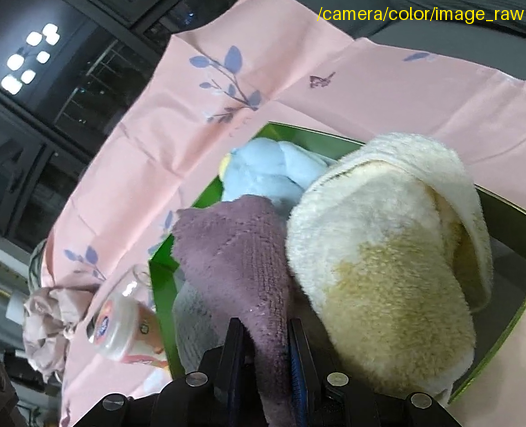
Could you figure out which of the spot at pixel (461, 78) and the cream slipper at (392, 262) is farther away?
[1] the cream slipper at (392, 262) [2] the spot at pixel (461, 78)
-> 2
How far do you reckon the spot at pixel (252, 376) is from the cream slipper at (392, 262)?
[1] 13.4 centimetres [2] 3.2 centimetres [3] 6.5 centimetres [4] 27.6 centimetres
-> 3
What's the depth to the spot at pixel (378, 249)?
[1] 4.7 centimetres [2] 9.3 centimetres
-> 2
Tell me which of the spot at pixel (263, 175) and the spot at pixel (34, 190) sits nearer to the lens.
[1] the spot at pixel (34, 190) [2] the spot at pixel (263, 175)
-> 2
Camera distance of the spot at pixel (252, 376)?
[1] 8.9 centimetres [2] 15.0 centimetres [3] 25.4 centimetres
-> 1
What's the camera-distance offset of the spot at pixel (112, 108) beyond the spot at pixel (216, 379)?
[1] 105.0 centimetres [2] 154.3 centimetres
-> 1
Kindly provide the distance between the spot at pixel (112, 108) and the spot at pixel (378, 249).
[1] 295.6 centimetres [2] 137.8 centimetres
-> 2
